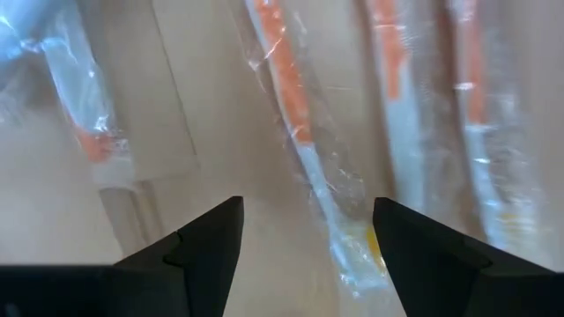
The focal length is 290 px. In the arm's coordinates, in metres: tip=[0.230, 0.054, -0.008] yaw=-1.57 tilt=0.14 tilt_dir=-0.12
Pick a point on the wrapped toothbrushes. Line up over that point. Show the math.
Wrapped toothbrushes: pixel (304, 132)
Spot straight below the gripper: (307, 201)
Offset right in the picture ~ -0.002 m
Offset up in the picture ~ 0.028 m
Picture right, in the arm's axes = (cos(yaw), sin(yaw)) = (cos(-1.57), sin(-1.57)) = (0.001, -1.000)
Picture up, in the arm's axes = (-sin(yaw), cos(yaw)) = (1.000, 0.001)
Move = offset right * picture right + offset up * picture up = -0.002 * (0.001, -1.000) + 0.028 * (1.000, 0.001) = (0.028, 0.002) m
Goal = tip + move = (0.230, 0.054) + (0.028, 0.002) = (0.258, 0.056) m
Length of the move = sqrt(0.028**2 + 0.002**2) = 0.028 m
Lined up to begin with (within 0.02 m)? 0.028 >= 0.02, so no
